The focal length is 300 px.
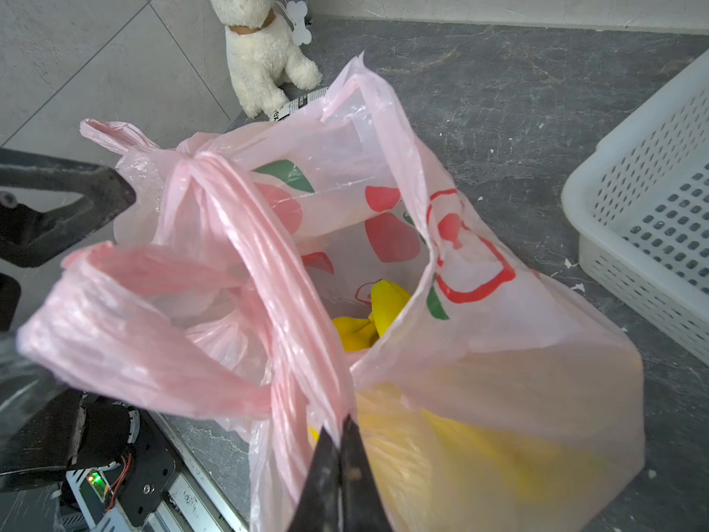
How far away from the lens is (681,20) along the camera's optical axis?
38.5 centimetres

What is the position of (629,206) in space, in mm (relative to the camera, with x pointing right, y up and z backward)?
(261, 53, -293)

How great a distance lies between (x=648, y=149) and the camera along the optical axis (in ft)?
0.814

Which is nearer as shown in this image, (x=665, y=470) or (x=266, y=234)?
(x=266, y=234)

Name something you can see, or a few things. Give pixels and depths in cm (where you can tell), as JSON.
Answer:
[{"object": "banana", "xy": [372, 317]}, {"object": "white basket", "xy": [694, 240], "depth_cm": 28.3}, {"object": "pink bag", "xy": [509, 377]}]

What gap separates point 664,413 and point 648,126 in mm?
208

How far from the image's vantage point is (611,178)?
9.61 inches

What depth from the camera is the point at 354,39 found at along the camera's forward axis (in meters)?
0.563

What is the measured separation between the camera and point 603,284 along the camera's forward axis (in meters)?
0.285

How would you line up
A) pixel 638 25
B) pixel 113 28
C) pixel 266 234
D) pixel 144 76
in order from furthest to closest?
pixel 144 76, pixel 113 28, pixel 638 25, pixel 266 234

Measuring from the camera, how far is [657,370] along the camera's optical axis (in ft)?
0.839

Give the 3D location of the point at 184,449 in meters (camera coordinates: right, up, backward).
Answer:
(-0.197, -0.197, -0.337)

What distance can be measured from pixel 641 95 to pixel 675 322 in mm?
269

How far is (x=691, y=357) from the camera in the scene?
25.4 centimetres

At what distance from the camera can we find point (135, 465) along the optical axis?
1.099 ft

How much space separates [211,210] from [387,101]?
0.268 feet

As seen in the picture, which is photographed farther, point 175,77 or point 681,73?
point 175,77

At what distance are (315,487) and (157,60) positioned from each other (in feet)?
2.200
